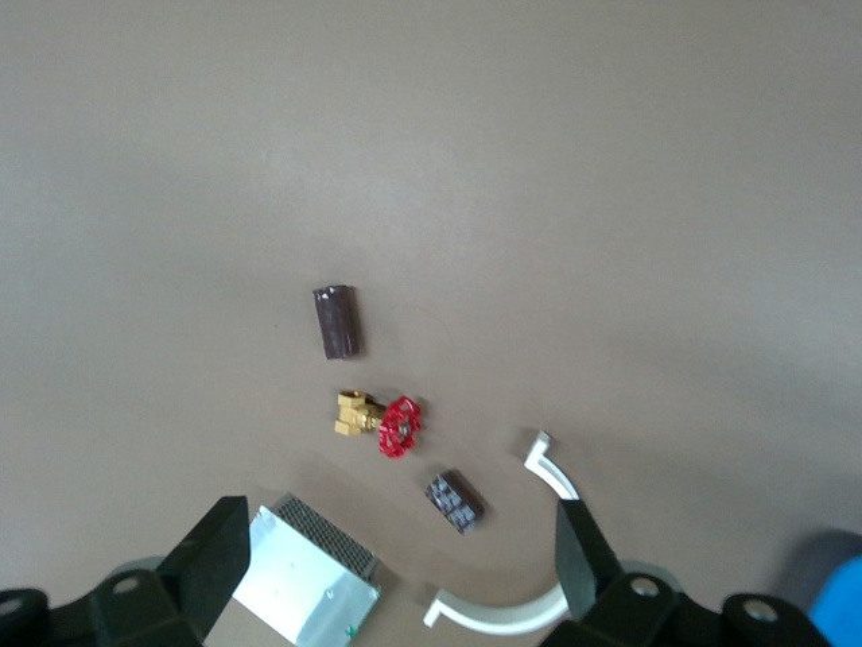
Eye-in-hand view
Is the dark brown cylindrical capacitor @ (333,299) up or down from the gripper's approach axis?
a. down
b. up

b

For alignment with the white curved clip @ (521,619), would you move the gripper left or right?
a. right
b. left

a

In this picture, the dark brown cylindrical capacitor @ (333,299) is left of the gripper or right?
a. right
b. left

b

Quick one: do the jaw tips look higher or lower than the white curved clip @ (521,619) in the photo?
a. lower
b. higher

b

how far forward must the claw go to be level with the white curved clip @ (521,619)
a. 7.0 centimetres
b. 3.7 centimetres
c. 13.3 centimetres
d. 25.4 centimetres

d

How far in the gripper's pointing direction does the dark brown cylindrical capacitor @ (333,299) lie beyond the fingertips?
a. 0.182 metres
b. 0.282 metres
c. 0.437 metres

b

